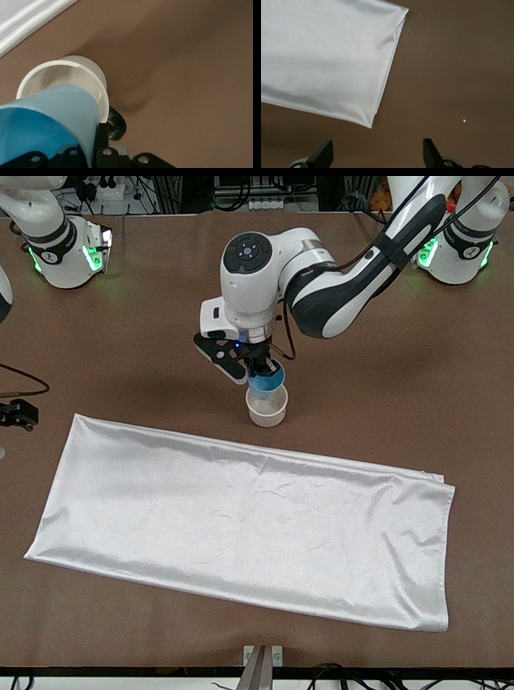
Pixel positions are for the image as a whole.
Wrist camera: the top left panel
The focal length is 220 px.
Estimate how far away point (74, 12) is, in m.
0.29
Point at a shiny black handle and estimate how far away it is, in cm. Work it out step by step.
Pixel: (117, 125)
Endpoints: (116, 111), (118, 140)
Size in pixels = sqrt((118 - 116)**2 + (140 - 111)**2) = 29 px
Actual size ~ 3.6 cm
Distance from the camera = focal length * actual size / size in pixels = 220 * 3.6 / 29 = 27.3 cm
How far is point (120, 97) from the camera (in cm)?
30.3
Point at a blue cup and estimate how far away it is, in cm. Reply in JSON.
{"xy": [35, 129], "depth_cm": 17.9}
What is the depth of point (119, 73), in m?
0.30
